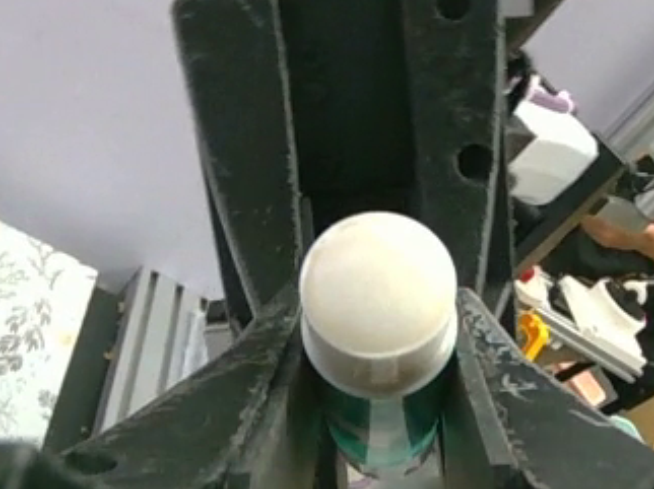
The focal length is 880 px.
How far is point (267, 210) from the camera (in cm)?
17.5
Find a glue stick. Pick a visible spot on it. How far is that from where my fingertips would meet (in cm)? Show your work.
Where the fingertips would meet: pixel (379, 304), depth ≈ 14.9 cm
Glue stick: pixel (378, 285), depth ≈ 10.4 cm
Ahead = object depth - fingertip depth = 10.4 - 14.9 = -4.5 cm
Right of the fingertips ≈ 0.1 cm
Down from the fingertips ≈ -0.8 cm
Straight-line distance = √(ahead² + right² + down²) = √((-4.5)² + 0.1² + (-0.8)²) = 4.6 cm
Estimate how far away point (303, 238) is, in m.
0.18
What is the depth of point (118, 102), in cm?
81.2
